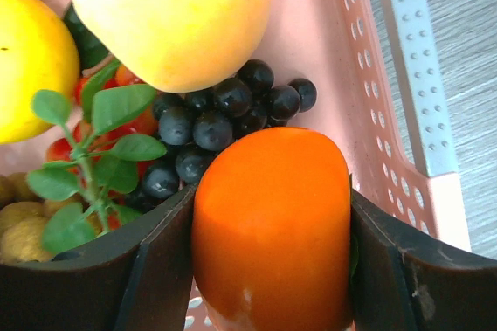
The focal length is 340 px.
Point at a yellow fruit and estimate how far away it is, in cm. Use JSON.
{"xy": [179, 7], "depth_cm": 12.2}
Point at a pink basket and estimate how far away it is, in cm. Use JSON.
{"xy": [320, 37], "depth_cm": 19.2}
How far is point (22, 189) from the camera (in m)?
0.206
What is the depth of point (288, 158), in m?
0.113
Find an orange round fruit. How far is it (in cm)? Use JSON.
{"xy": [271, 224], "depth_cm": 10.1}
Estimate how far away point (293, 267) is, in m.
0.099
